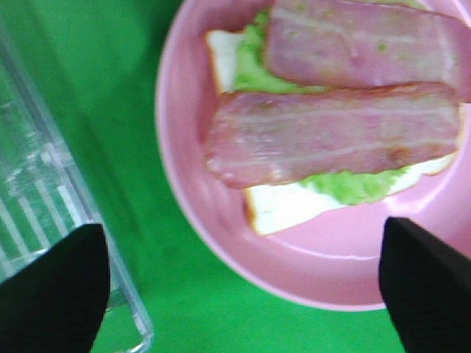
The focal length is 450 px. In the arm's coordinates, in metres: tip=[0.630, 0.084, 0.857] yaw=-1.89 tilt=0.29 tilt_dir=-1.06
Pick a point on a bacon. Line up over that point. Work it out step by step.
Bacon: at (326, 40)
Spot straight below the gripper: (195, 164)
Gap right in the picture ≈ 0.061 m
Gap up in the picture ≈ 0.062 m
Picture right, in the arm's axes = (cos(yaw), sin(yaw)) = (cos(-1.89), sin(-1.89)) = (-0.314, -0.949)
Picture up, in the arm's axes = (-sin(yaw), cos(yaw)) = (0.949, -0.314)
Move = gap right × picture right + gap up × picture up = 0.061 × (-0.314, -0.949) + 0.062 × (0.949, -0.314) = (0.040, -0.077) m
Goal = tip + move = (0.630, 0.084) + (0.040, -0.077) = (0.670, 0.007) m
Length of the move = √(0.040² + (-0.077)²) = 0.087 m
Lined up before the move (within 0.02 m)? 0.087 ≥ 0.02, so no
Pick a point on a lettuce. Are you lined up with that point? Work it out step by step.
Lettuce: at (352, 189)
Spot straight below the gripper: (195, 164)
Gap right in the picture ≈ 0.081 m
Gap up in the picture ≈ -0.013 m
Picture right, in the arm's axes = (cos(yaw), sin(yaw)) = (cos(-1.89), sin(-1.89)) = (-0.314, -0.949)
Picture up, in the arm's axes = (-sin(yaw), cos(yaw)) = (0.949, -0.314)
Move = gap right × picture right + gap up × picture up = 0.081 × (-0.314, -0.949) + (-0.013) × (0.949, -0.314) = (-0.038, -0.073) m
Goal = tip + move = (0.630, 0.084) + (-0.038, -0.073) = (0.592, 0.011) m
Length of the move = √((-0.038)² + (-0.073)²) = 0.082 m
Lined up (within 0.02 m)? 0.082 ≥ 0.02, so no
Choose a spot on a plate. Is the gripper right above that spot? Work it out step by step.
Plate: at (320, 263)
Spot straight below the gripper: (195, 164)
Gap right in the picture ≈ 0.071 m
Gap up in the picture ≈ -0.060 m
Picture right, in the arm's axes = (cos(yaw), sin(yaw)) = (cos(-1.89), sin(-1.89)) = (-0.314, -0.949)
Picture up, in the arm's axes = (-sin(yaw), cos(yaw)) = (0.949, -0.314)
Move = gap right × picture right + gap up × picture up = 0.071 × (-0.314, -0.949) + (-0.060) × (0.949, -0.314) = (-0.079, -0.049) m
Goal = tip + move = (0.630, 0.084) + (-0.079, -0.049) = (0.551, 0.035) m
Length of the move = √((-0.079)² + (-0.049)²) = 0.093 m
Lined up (within 0.02 m)? 0.093 ≥ 0.02, so no
